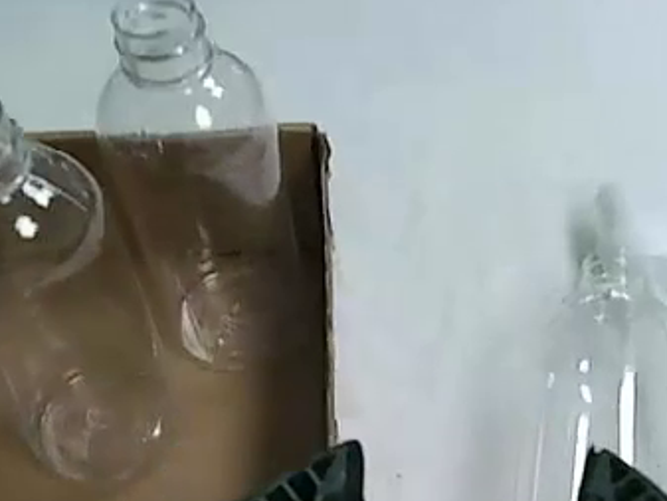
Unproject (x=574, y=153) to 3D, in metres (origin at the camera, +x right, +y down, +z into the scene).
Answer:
(0.096, -0.039, 0.353)

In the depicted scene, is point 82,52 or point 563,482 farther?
point 82,52

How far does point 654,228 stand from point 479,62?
115 mm

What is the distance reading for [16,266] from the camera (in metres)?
0.197

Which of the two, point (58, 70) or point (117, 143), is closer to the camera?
point (117, 143)

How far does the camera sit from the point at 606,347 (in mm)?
291

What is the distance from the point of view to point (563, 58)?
39.1cm

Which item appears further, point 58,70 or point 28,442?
point 58,70

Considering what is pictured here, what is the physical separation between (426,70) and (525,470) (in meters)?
0.196

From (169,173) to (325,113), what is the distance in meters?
0.156

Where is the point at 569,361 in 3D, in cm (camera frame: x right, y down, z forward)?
(7.8, 3.6, 28.8)

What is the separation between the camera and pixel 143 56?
0.680ft

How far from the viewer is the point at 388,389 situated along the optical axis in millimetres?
282

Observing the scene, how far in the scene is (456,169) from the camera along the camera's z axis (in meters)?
0.351

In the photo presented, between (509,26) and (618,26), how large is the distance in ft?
0.160

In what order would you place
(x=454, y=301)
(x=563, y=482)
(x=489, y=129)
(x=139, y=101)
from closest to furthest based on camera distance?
(x=139, y=101)
(x=563, y=482)
(x=454, y=301)
(x=489, y=129)

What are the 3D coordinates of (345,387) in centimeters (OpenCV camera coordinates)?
(0.4, 4.3, 28.1)

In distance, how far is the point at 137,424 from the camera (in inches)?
10.70

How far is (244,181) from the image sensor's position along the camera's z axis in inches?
9.33

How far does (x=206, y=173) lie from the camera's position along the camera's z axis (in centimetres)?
23.1

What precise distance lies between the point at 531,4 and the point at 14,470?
0.974 feet

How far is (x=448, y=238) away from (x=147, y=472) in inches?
5.32

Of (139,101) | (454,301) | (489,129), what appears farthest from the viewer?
(489,129)
